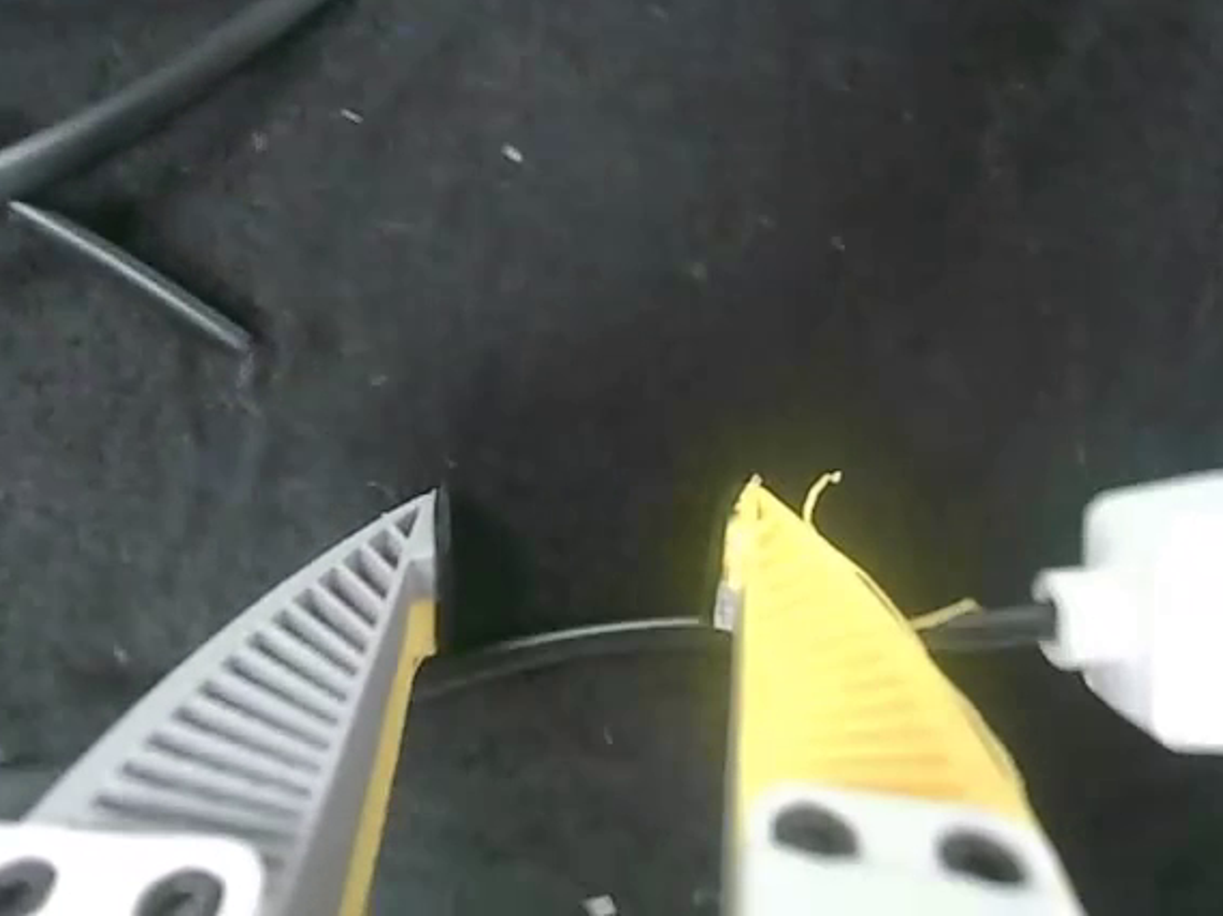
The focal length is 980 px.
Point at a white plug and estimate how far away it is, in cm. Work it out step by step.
Position in the image: (1159, 605)
Opposite edges: (1145, 484), (1145, 730)
Size in the image = 730 - 484 = 246 px
Real size ≈ 2.8 cm
Distance from the camera = focal length × real size / size in the image = 980 × 2.8 / 246 = 11.2 cm
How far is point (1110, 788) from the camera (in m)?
0.136
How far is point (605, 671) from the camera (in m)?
0.128
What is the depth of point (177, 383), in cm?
12.0
